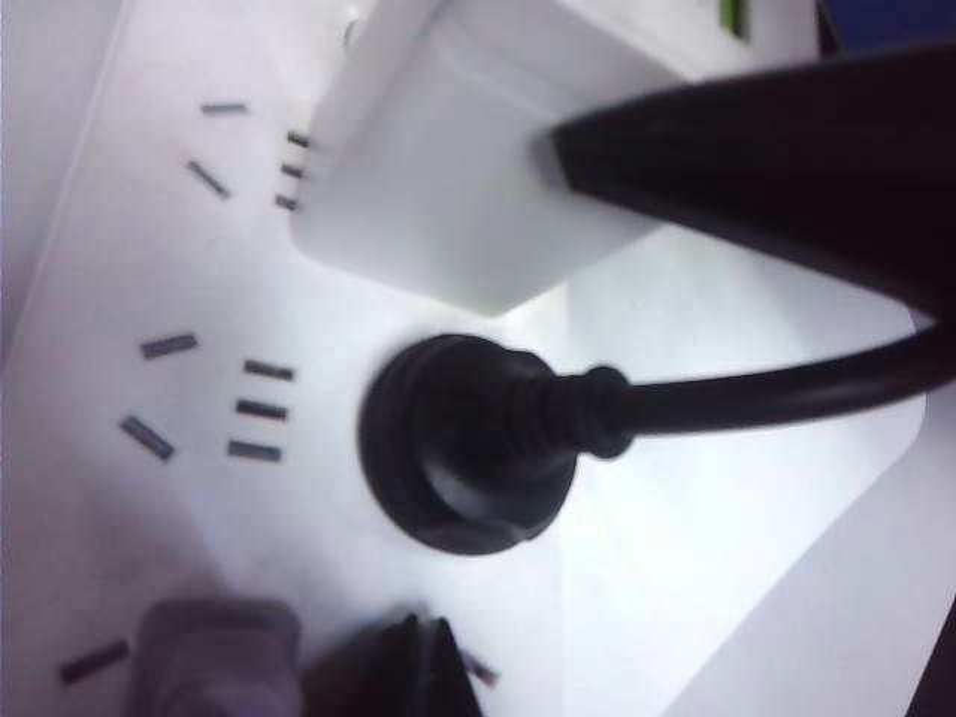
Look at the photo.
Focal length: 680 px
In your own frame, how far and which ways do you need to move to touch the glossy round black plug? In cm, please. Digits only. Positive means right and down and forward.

(+0.4, -2.0, +1.6)

